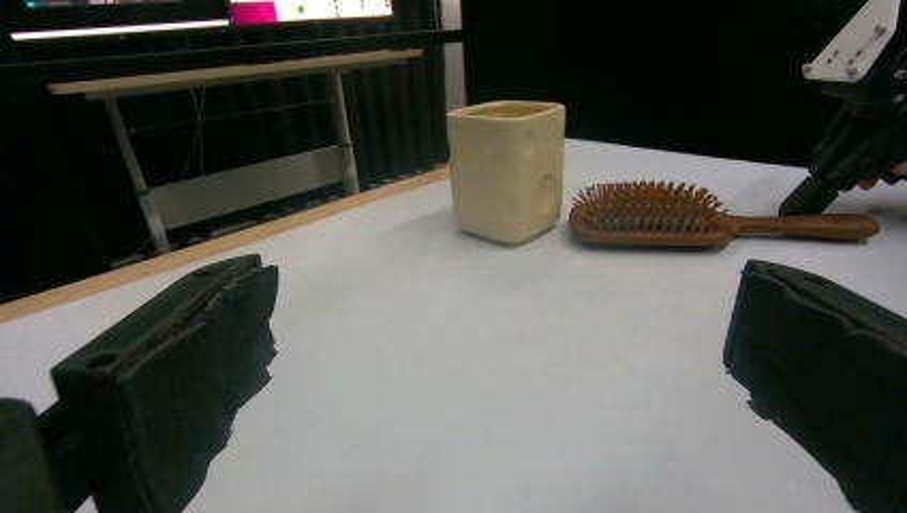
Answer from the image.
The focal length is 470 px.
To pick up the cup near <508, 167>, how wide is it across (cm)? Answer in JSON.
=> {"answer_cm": 10.0}
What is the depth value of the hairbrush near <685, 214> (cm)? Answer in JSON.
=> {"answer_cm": 36.5}
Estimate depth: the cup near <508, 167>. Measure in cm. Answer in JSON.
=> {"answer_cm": 37.0}
